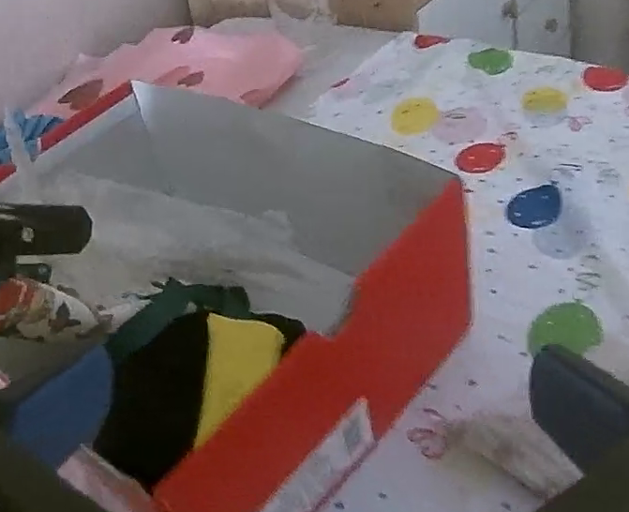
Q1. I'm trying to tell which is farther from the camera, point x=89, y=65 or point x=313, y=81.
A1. point x=89, y=65

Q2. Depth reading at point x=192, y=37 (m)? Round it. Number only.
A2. 0.71

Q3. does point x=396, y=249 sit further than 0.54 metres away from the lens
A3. No.

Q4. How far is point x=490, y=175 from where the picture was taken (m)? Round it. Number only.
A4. 0.50

